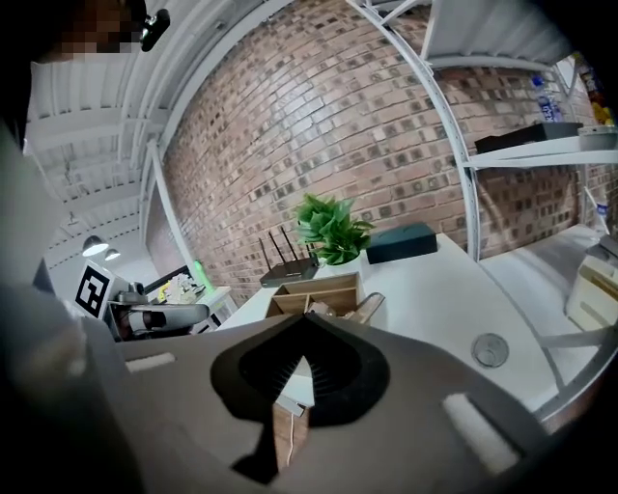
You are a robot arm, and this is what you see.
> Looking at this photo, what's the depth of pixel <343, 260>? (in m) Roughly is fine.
about 0.36m
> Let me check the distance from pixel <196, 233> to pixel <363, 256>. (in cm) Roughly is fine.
about 153cm
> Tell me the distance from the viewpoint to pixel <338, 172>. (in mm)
about 570mm
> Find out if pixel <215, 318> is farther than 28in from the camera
yep
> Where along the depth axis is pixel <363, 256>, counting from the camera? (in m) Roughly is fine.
about 0.57m
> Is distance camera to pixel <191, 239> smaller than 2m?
yep
